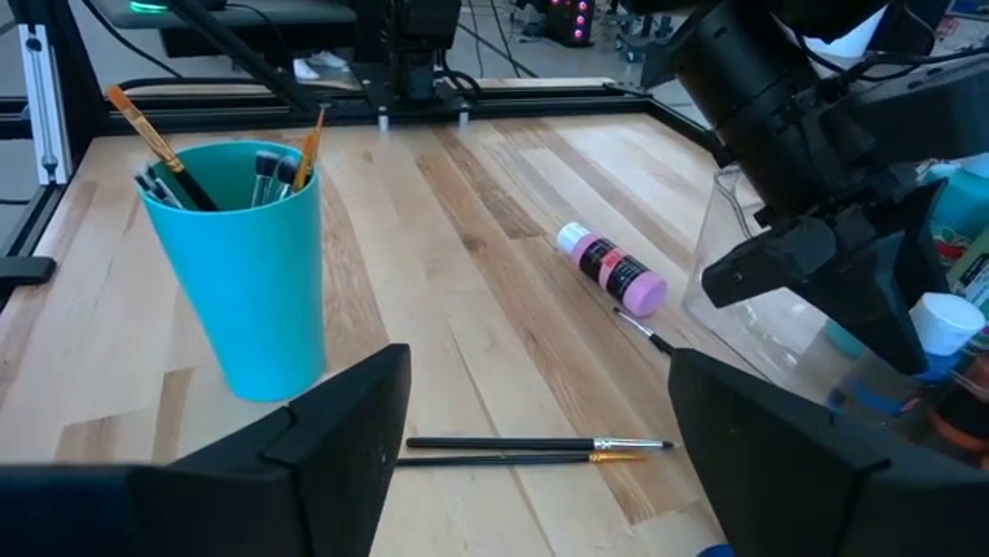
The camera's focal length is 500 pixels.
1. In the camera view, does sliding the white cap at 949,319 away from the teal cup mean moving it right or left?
Right.
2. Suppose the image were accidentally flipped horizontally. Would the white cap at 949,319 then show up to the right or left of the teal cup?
Left.
